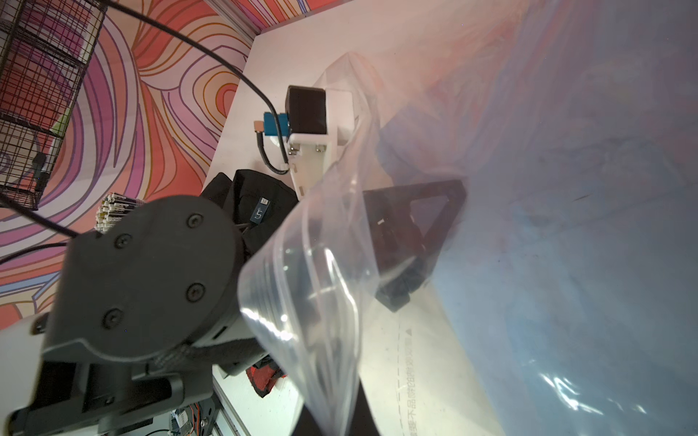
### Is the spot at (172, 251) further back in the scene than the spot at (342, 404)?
Yep.

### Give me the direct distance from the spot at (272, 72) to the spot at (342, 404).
Approx. 64.5 cm.

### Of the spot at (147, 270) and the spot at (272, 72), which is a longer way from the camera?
The spot at (272, 72).

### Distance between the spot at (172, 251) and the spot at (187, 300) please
Approx. 2.1 cm.

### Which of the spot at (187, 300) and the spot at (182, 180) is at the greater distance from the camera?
The spot at (182, 180).

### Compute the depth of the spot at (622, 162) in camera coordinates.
Approx. 17.4 cm.

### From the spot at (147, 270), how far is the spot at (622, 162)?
Approx. 29.5 cm.

